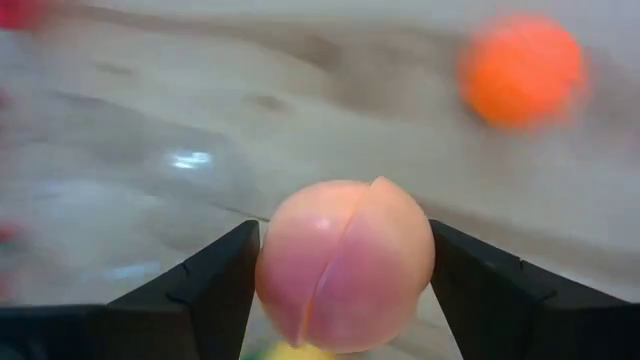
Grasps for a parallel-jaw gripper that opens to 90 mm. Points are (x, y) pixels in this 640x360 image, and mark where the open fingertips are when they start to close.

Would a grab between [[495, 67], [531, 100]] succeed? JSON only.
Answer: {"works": false, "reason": "too_narrow"}

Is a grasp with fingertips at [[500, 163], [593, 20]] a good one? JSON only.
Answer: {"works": true}

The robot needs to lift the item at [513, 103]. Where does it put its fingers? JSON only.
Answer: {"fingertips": [[467, 43], [561, 127]]}

